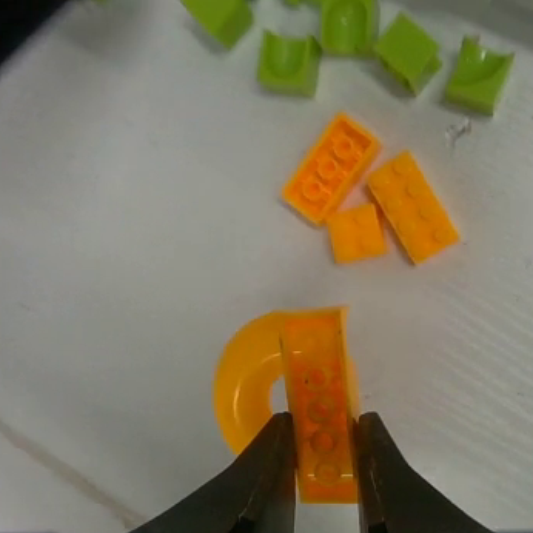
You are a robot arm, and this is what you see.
### Do you know how wide the orange lego at (402, 193) is in inches? Answer in JSON.
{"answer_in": 0.6}

### Measure the orange lego at (402, 193) for me, longest side. Give it in inches. Answer in JSON.
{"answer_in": 1.2}

### What's the depth to the orange lego at (402, 193) in inches? Answer in JSON.
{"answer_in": 7.3}

